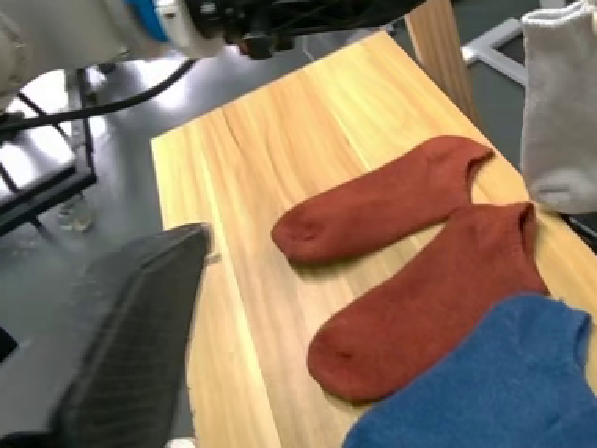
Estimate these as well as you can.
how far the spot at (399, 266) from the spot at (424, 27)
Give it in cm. 27.7 centimetres
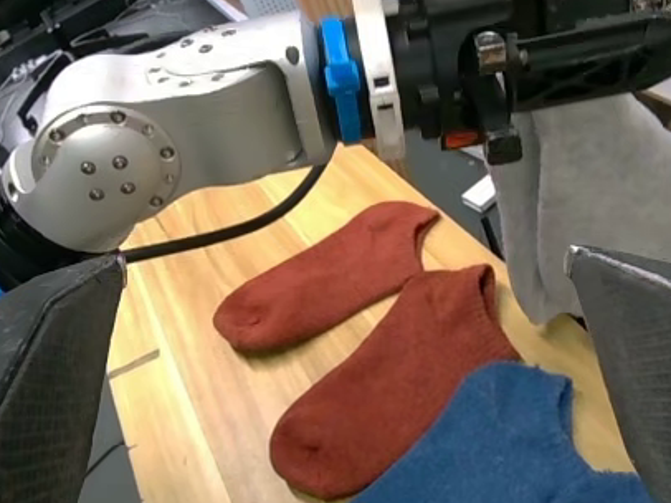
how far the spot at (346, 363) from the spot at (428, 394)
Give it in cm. 6.3 centimetres
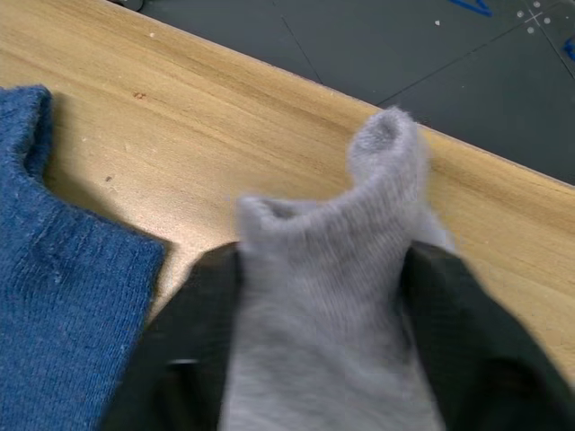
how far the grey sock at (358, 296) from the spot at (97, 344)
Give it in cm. 7.5 centimetres
